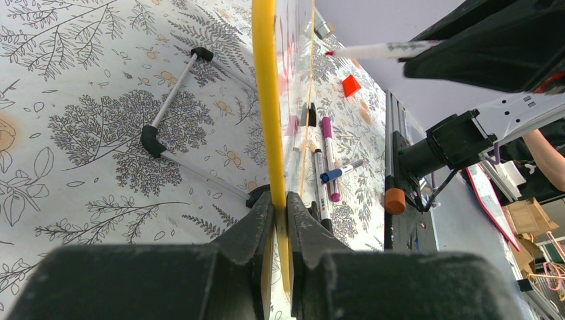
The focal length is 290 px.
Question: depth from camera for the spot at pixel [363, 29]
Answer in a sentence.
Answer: The estimated depth of the spot at pixel [363, 29] from the camera is 72.1 centimetres.

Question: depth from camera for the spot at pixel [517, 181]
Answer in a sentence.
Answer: The estimated depth of the spot at pixel [517, 181] from the camera is 130.7 centimetres.

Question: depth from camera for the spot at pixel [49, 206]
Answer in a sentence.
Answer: The estimated depth of the spot at pixel [49, 206] from the camera is 15.9 centimetres.

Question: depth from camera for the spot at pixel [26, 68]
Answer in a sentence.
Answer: The estimated depth of the spot at pixel [26, 68] from the camera is 18.7 centimetres.

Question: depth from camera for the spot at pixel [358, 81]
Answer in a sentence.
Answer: The estimated depth of the spot at pixel [358, 81] from the camera is 66.1 centimetres.

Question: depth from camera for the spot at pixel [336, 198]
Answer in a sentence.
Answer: The estimated depth of the spot at pixel [336, 198] from the camera is 34.4 centimetres.

